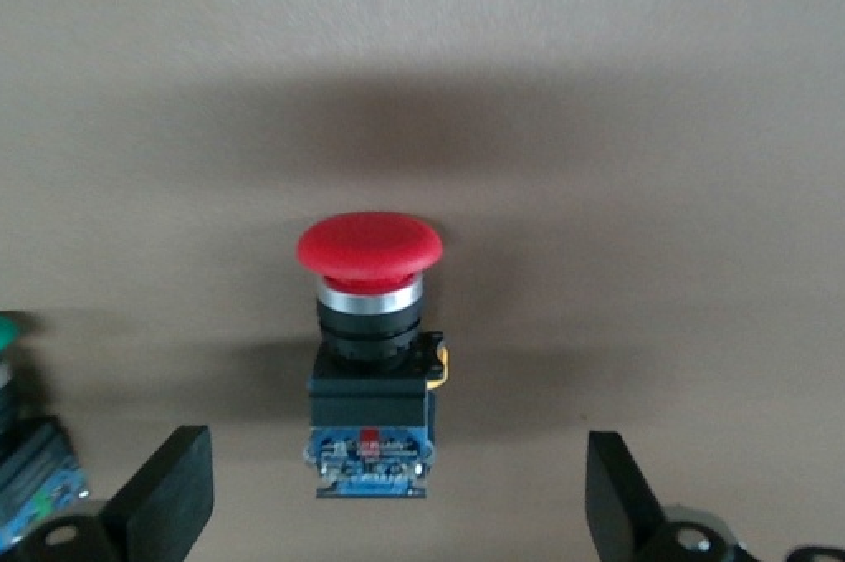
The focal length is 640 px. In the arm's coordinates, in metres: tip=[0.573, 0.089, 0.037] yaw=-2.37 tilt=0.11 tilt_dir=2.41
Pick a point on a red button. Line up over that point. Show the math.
Red button: pixel (372, 313)
Spot straight below the gripper: (407, 413)
Error right in the image ≈ -0.008 m
Error up in the image ≈ 0.030 m
Image right, in the arm's axes = (cos(yaw), sin(yaw)) = (cos(-2.37), sin(-2.37)) = (-0.717, -0.697)
Image up, in the arm's axes = (-sin(yaw), cos(yaw)) = (0.697, -0.717)
Move = error right × image right + error up × image up = -0.008 × (-0.717, -0.697) + 0.030 × (0.697, -0.717) = (0.027, -0.016) m
New position = tip + move = (0.573, 0.089) + (0.027, -0.016) = (0.600, 0.073) m
Distance to move = √(0.027² + (-0.016)²) = 0.031 m
Lined up before moving (within 0.02 m)? 0.031 ≥ 0.02, so no
